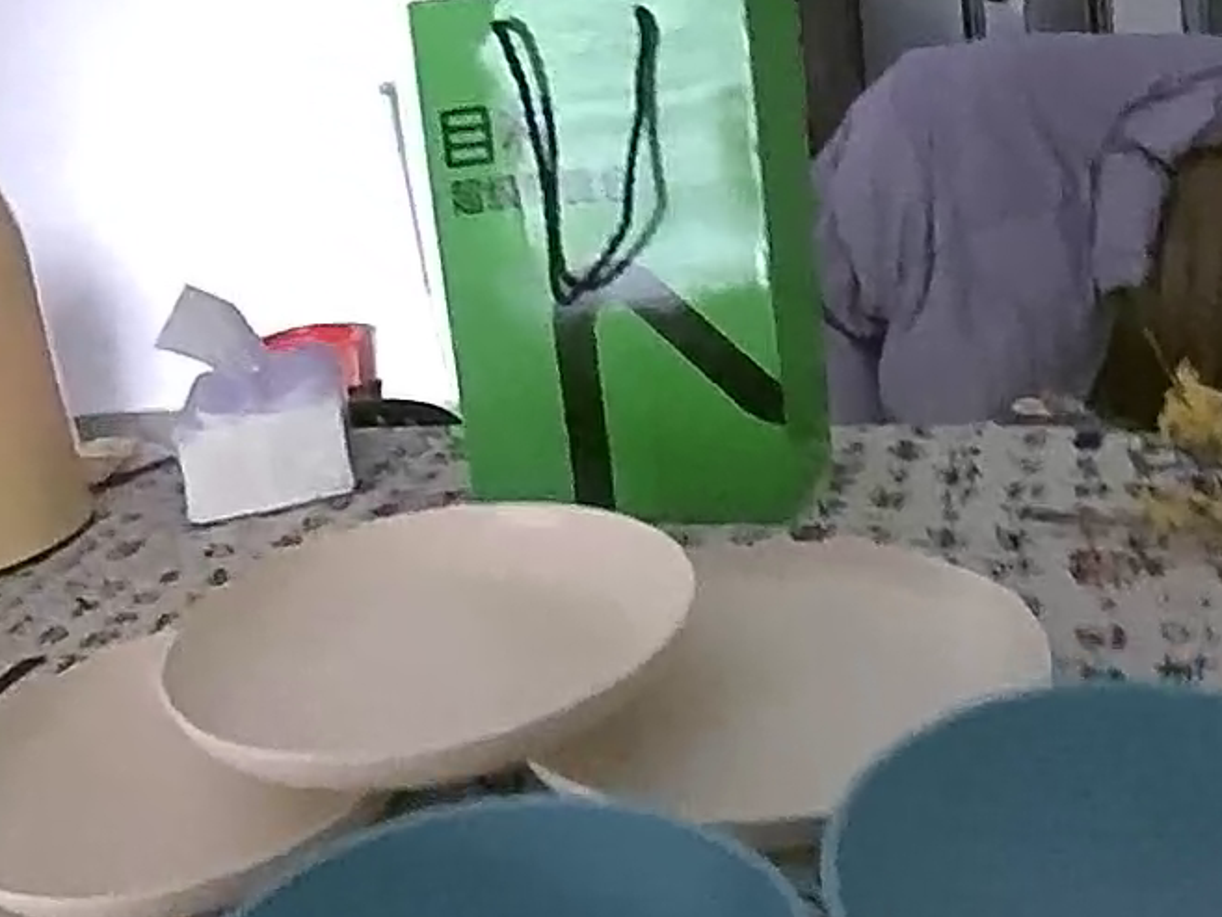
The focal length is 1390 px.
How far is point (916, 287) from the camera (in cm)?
128.1
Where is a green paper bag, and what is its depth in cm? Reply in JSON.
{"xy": [616, 131], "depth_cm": 63.1}
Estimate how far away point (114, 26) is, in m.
3.01
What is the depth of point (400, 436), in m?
0.90
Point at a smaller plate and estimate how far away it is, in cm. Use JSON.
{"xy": [79, 810], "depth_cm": 52.3}
